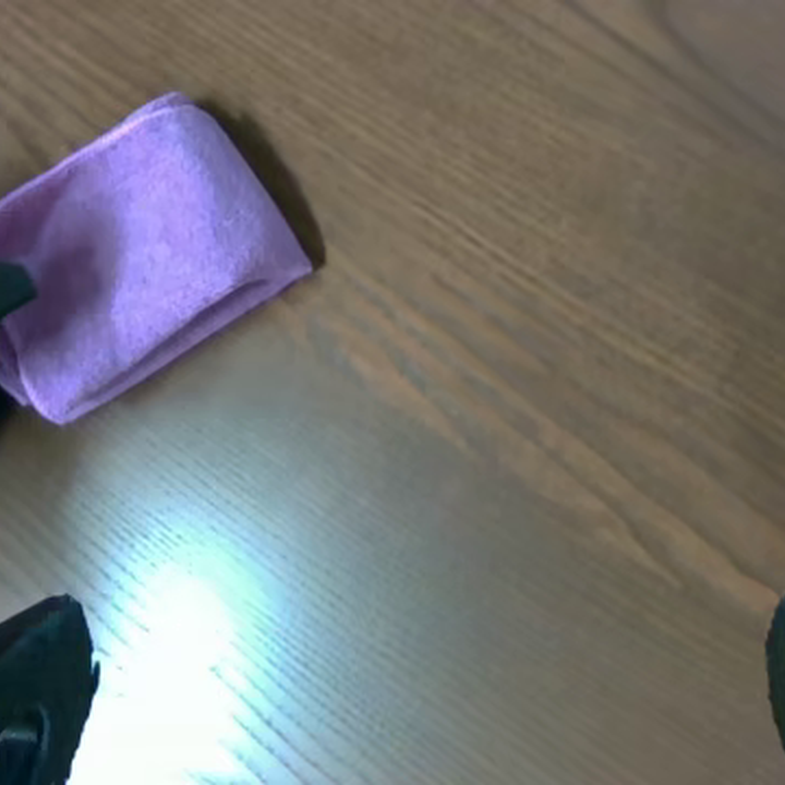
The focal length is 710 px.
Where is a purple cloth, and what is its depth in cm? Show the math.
Pixel: (147, 232)
Edge pixels: (55, 169), (175, 356)
Span in the image = sqrt((175 - 55)^2 + (356 - 169)^2) = 222 px
Physical span: about 10.3 cm
Depth = focal length * physical span / span in the image = 710 * 10.3 / 222 = 32.9 cm
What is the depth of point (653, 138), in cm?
33.9
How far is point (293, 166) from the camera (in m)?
0.361
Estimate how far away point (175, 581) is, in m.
0.338
